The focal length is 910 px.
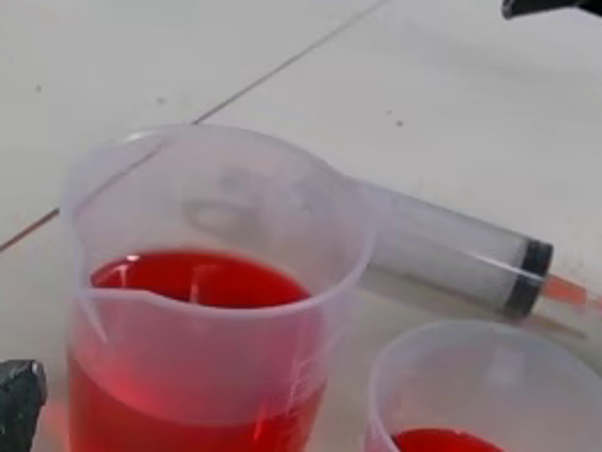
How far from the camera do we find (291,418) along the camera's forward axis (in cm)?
27.5

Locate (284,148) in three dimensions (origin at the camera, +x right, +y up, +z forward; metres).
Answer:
(-0.005, 0.024, 0.303)

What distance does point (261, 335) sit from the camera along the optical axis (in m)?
0.246

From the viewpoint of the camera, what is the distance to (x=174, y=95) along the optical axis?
52.2 cm

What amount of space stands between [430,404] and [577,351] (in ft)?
0.464

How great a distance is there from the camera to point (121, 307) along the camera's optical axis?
24.3 cm

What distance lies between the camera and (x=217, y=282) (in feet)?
1.047

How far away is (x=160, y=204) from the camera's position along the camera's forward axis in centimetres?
31.2

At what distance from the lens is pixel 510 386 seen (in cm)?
28.6

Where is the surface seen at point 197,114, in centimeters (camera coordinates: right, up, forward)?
(-5.7, 6.0, 51.1)

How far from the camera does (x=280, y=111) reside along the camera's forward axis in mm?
531

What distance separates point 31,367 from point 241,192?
21.7 centimetres

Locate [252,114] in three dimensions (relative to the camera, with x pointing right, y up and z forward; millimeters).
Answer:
(-27, 61, 522)

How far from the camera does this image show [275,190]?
1.016 feet
